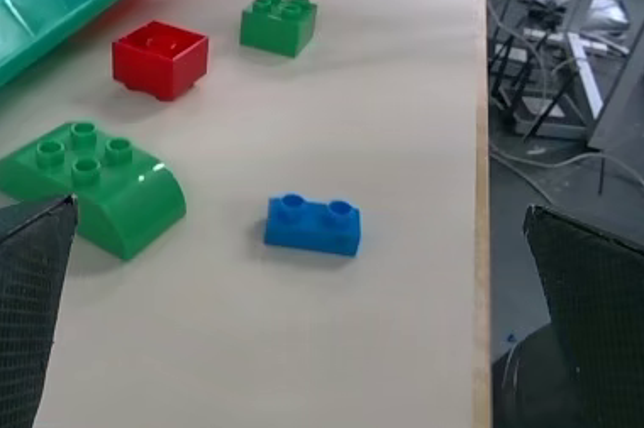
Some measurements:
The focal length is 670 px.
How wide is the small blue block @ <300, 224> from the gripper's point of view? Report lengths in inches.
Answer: 0.6 in
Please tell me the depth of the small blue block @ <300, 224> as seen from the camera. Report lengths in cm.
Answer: 22.4 cm
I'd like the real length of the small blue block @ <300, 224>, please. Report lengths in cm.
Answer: 3.0 cm
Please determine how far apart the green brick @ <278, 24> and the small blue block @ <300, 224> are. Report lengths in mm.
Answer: 151 mm
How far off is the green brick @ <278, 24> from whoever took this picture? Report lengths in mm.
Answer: 341 mm
